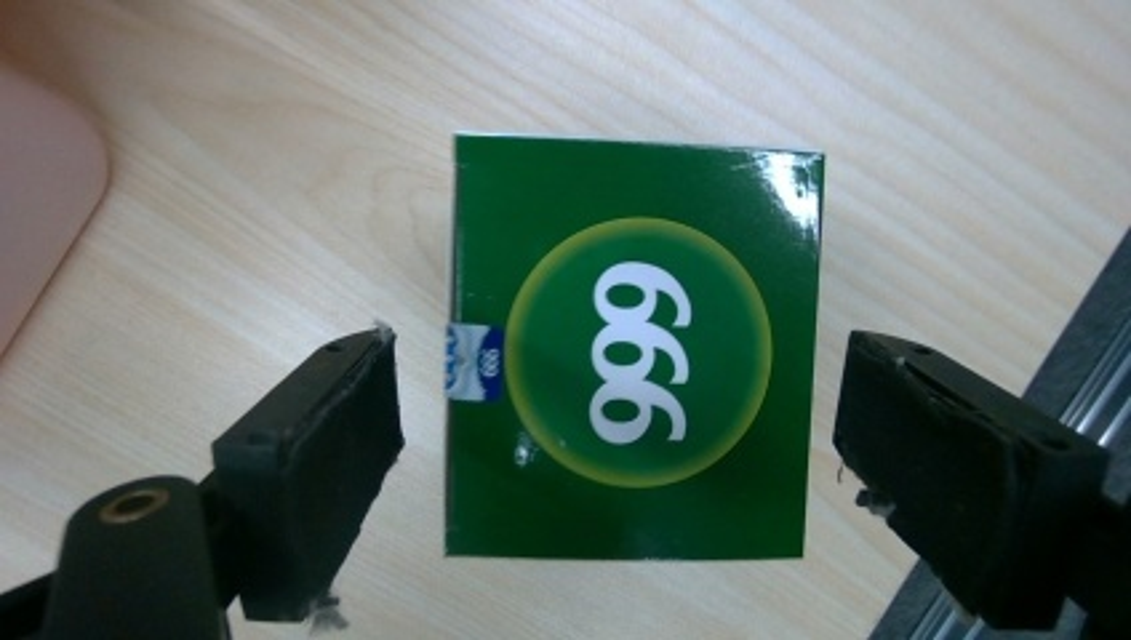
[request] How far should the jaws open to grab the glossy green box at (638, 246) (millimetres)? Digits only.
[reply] 74
